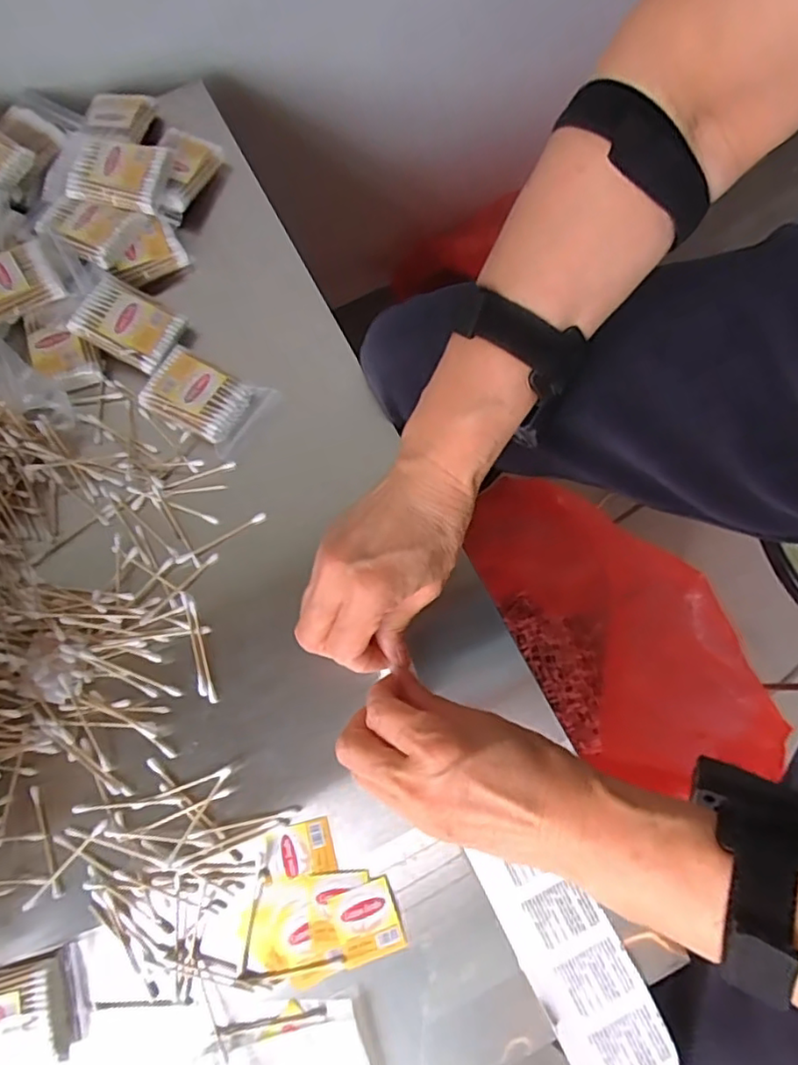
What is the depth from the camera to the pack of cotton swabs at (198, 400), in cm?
46.7
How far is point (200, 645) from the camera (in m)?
0.427
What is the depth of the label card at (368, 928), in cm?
39.0
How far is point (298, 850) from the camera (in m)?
0.399
